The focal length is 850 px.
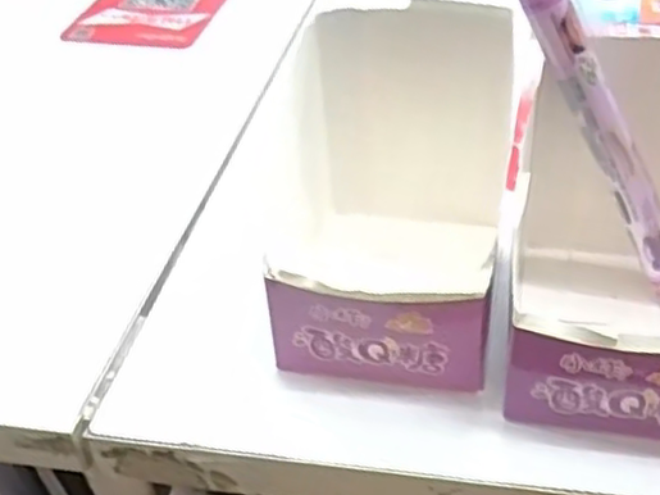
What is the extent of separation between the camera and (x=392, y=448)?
0.305m

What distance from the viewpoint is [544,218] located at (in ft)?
1.261

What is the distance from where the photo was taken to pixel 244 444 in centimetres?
31.6

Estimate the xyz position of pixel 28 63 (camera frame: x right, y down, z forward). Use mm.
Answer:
(-257, -158, 766)

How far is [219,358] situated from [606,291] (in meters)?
0.165

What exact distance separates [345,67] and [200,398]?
0.149 m

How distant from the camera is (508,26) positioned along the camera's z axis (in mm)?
327

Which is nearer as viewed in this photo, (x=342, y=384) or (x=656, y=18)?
(x=342, y=384)

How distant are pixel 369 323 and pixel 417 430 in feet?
0.145

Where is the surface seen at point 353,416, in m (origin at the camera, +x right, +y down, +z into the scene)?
(0.009, 0.064, 0.320)

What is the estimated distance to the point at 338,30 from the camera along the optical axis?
0.354 meters

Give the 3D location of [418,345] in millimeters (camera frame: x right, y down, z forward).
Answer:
(32, 36, 307)

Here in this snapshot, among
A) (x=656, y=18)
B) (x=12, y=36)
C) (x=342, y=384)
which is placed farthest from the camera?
(x=12, y=36)

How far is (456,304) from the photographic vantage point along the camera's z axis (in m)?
0.295

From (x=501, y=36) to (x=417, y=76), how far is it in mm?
42

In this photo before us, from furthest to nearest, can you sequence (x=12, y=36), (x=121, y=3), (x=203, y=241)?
(x=12, y=36) → (x=121, y=3) → (x=203, y=241)

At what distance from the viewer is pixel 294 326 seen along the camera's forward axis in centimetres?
32.1

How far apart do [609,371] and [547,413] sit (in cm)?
3.3

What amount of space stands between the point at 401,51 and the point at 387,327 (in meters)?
0.120

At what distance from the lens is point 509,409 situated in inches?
12.05

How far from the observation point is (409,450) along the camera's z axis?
11.96 inches

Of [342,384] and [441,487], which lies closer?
[441,487]

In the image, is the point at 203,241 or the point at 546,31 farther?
the point at 203,241
